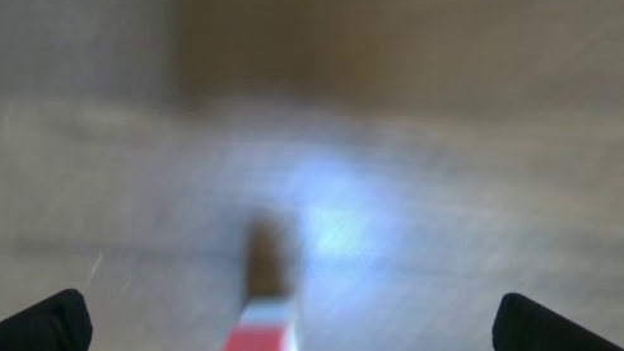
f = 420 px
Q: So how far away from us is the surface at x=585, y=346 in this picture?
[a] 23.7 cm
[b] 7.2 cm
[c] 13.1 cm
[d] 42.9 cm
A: b
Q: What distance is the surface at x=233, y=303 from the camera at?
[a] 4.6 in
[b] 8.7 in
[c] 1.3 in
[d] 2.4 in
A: b
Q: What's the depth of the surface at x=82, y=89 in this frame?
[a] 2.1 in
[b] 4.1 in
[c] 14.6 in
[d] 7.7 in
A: d
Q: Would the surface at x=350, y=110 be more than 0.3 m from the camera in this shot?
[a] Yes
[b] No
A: b
